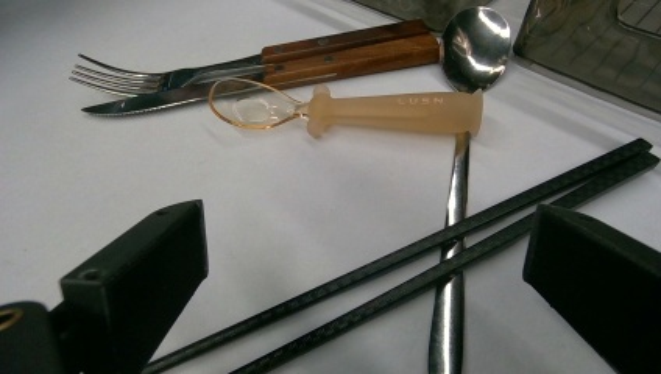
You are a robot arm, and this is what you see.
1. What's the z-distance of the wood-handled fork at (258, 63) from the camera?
The wood-handled fork at (258, 63) appears at a camera distance of 0.195 m.
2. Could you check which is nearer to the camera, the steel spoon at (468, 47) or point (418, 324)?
Checking the steel spoon at (468, 47) against point (418, 324), the one with less depth is point (418, 324).
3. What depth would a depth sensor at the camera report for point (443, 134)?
From the lens, point (443, 134) is about 0.158 m away.
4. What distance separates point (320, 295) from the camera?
The depth at point (320, 295) is 0.118 m.
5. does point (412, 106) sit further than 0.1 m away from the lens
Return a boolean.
true
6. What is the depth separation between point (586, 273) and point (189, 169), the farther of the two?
Subtracting the depth of point (586, 273) from that of point (189, 169) gives 0.093 m.
